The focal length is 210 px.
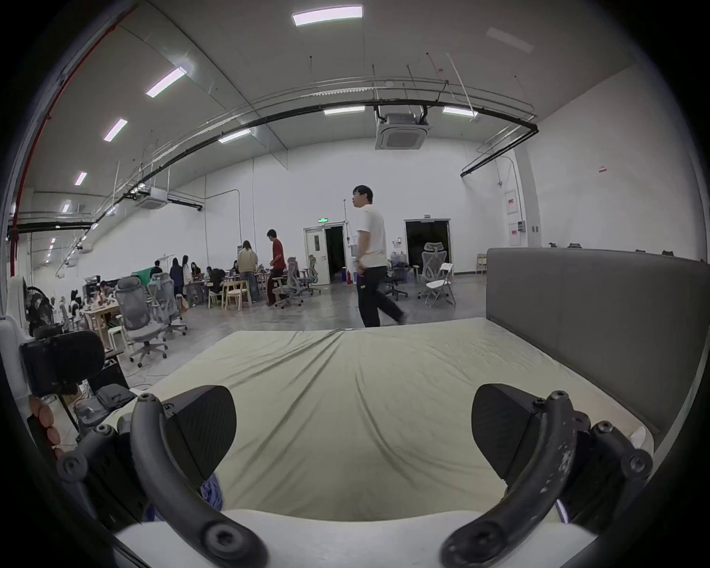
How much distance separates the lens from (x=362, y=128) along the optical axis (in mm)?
5860

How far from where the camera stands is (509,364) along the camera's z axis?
739 millimetres

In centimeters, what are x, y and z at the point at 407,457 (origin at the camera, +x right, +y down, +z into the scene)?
(13.7, 45.6, 41.6)

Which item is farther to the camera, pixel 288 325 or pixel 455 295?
pixel 455 295

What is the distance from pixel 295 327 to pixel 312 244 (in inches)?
176.45

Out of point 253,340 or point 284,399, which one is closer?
point 284,399

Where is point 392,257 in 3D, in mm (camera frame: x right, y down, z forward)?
(1216, -891, 6776)

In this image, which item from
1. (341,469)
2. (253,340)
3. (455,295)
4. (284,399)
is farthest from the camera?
(455,295)

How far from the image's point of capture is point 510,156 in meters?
5.18

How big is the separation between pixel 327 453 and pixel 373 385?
365 millimetres

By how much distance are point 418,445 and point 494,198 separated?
8727 mm

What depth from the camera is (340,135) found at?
6.23 meters

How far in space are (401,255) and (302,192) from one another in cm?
411.3

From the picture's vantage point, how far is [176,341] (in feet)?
8.29

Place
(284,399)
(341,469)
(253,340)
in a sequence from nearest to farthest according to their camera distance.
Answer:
(341,469)
(284,399)
(253,340)

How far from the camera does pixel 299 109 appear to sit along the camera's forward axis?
2.79 meters

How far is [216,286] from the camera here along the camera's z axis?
4.96 m

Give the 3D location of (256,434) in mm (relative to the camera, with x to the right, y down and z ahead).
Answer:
(-318, 482, 512)

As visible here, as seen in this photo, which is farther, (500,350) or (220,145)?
(220,145)

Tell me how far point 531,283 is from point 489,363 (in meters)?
0.49

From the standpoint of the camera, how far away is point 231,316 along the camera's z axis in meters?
3.97

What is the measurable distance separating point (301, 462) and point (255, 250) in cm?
785.7

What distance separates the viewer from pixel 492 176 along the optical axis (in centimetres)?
628.0
